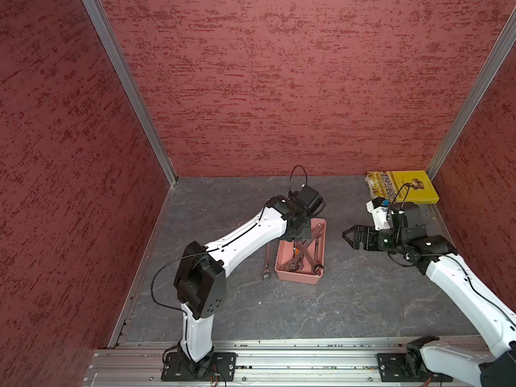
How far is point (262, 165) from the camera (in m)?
1.214
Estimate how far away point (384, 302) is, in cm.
88.6
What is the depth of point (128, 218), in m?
0.930
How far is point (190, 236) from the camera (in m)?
1.037
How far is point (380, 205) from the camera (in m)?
0.723
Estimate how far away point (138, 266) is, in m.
1.005
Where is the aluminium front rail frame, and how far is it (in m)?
(269, 369), 0.765 m
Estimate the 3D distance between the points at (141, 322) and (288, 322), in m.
0.467
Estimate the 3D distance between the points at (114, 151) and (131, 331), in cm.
57.4
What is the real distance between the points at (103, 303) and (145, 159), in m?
0.534
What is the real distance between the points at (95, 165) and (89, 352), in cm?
53.7
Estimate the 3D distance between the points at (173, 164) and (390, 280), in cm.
102.5
